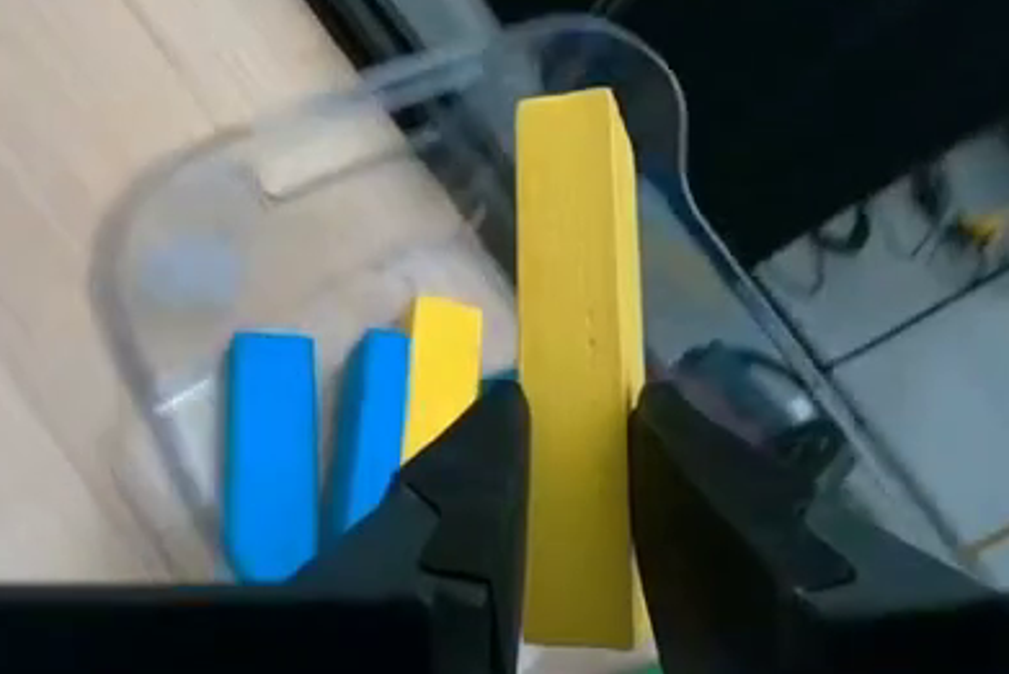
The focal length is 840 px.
[INFO] width of the long yellow block: 0.018 m
[INFO] the long yellow block maximum length: 0.075 m
[INFO] camera depth of the long yellow block: 0.113 m
